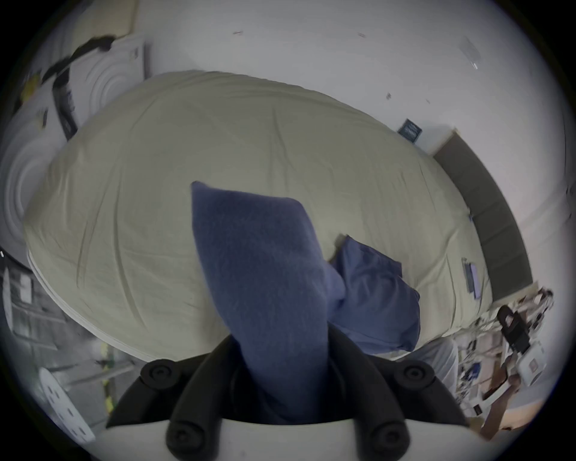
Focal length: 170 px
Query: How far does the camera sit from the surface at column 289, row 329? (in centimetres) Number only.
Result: 7.2
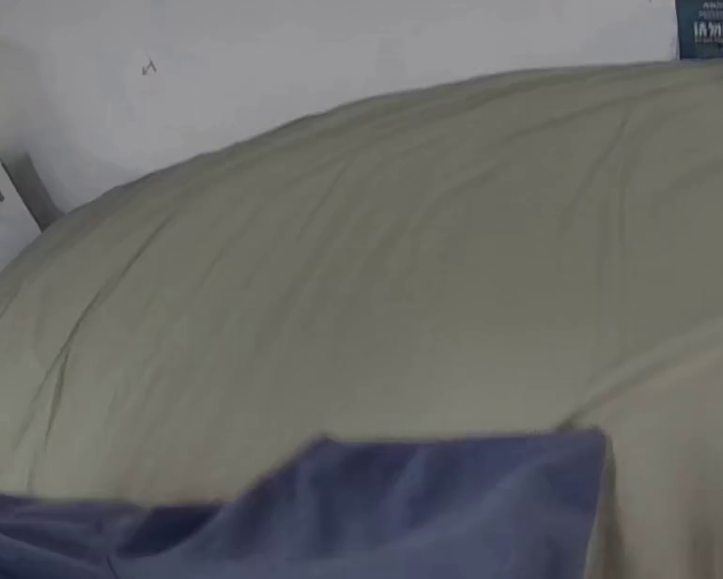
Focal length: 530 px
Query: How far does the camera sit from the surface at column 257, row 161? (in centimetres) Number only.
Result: 94.8
